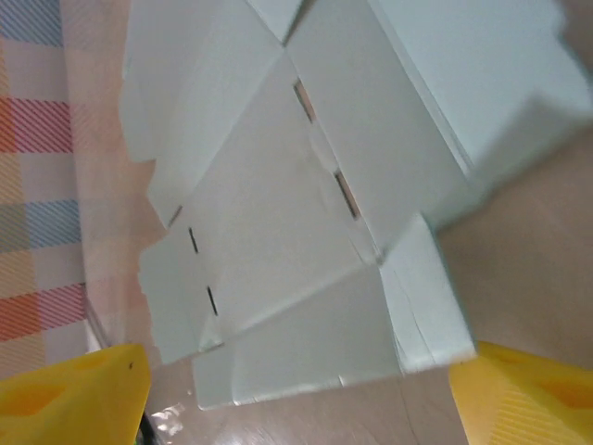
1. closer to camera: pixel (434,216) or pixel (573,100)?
Pixel (573,100)
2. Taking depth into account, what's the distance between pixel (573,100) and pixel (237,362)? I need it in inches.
About 8.4 inches
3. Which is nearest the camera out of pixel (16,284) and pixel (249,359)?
Pixel (249,359)
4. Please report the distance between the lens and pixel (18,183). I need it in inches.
About 24.5 inches
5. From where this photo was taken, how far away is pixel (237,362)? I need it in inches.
About 9.2 inches
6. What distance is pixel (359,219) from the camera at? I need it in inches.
About 5.5 inches
